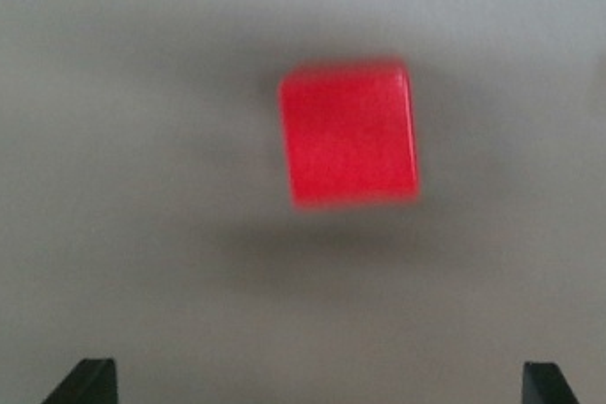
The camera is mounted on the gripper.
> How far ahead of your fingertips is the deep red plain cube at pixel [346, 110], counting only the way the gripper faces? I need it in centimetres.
10.3 cm.
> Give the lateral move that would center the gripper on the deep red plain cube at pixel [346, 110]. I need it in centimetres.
Right by 0.3 cm.
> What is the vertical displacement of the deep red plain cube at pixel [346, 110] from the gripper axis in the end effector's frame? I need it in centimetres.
Up by 5.6 cm.
